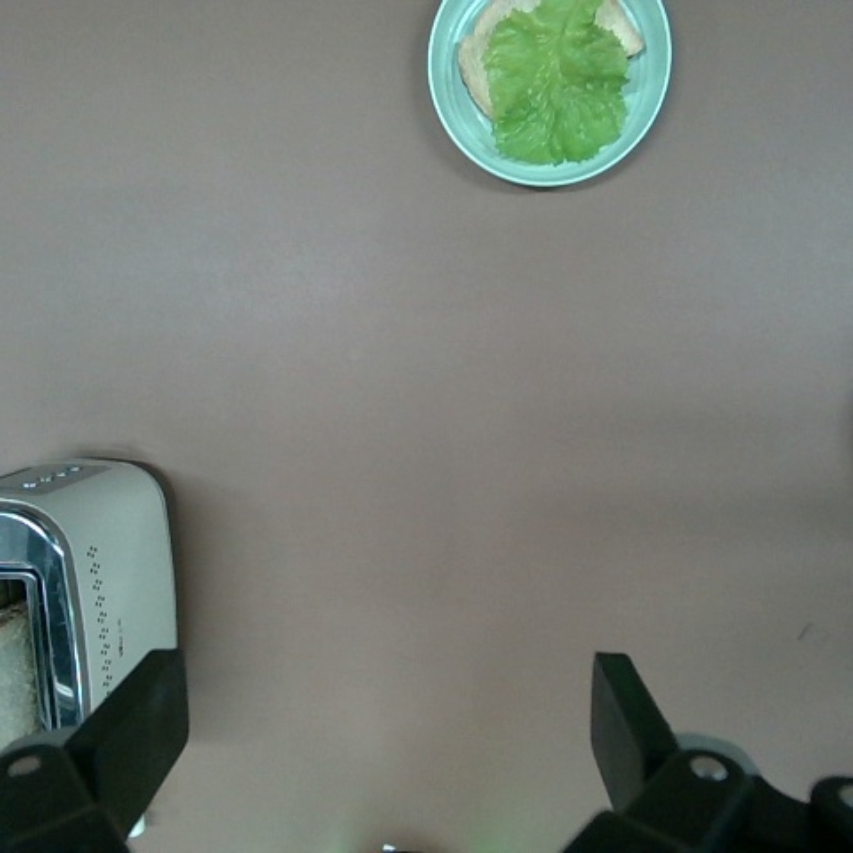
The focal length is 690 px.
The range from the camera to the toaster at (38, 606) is 19.4 inches.
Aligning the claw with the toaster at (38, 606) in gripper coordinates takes 10.8 inches to the left and 3.6 inches down.
